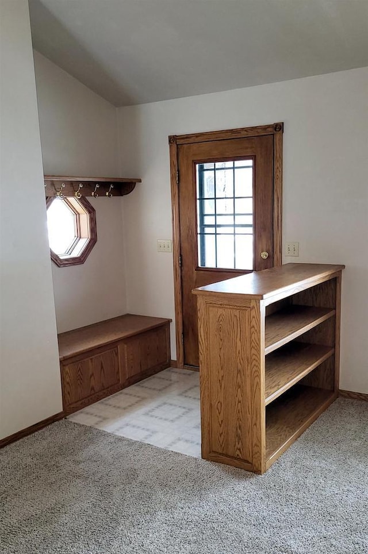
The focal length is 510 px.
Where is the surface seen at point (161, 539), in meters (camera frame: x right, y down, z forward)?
(-0.09, 1.10, 2.11)

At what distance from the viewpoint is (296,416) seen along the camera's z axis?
3.12m

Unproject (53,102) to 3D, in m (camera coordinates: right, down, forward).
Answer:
(-0.96, -1.28, 3.71)

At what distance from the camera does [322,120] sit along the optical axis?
3395 millimetres

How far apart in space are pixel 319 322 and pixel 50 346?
5.66ft

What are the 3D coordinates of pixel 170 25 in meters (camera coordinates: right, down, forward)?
(-0.08, -1.52, 3.06)

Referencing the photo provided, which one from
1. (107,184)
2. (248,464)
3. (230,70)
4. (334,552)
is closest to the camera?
(334,552)

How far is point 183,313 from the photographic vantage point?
4.24 m

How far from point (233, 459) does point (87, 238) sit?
218 centimetres

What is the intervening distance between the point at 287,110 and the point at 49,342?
2.24 meters

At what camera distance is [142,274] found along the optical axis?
4422 millimetres

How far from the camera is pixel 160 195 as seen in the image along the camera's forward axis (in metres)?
4.19

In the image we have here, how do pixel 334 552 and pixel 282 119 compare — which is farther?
pixel 282 119

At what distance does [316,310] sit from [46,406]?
188cm

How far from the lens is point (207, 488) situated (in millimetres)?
2471

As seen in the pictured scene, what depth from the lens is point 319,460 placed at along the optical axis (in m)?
2.71

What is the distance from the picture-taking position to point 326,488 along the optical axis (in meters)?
2.44

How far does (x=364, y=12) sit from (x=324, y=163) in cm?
97

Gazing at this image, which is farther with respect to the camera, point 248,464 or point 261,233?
point 261,233

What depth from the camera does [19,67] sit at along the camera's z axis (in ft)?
9.52

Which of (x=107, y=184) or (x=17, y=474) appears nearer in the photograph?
(x=17, y=474)

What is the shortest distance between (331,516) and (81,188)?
9.24ft

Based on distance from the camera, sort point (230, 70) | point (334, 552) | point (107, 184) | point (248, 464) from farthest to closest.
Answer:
point (107, 184) → point (230, 70) → point (248, 464) → point (334, 552)
